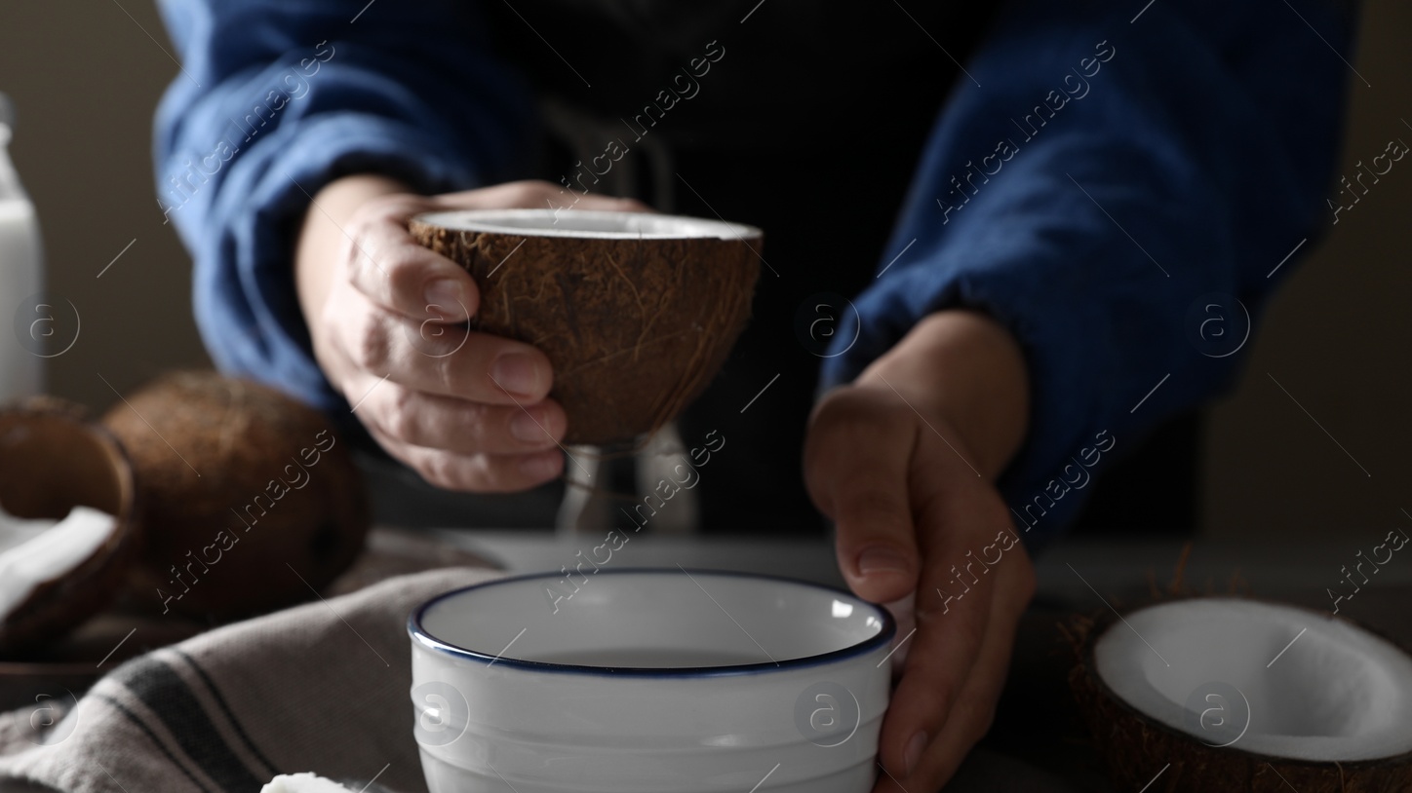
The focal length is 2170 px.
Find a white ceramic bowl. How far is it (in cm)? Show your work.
Position in the image: (652, 728)
Edges: (418, 724), (878, 733)
Apparent span = √((878 − 418)² + (733 − 724)²) = 460 px
True span ≈ 13.3 cm
Distance = focal length × true span / apparent span = 2170 × 13.3 / 460 = 62.7 cm
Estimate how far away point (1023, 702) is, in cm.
78.5
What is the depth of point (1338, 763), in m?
0.652
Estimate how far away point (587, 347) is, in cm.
70.0
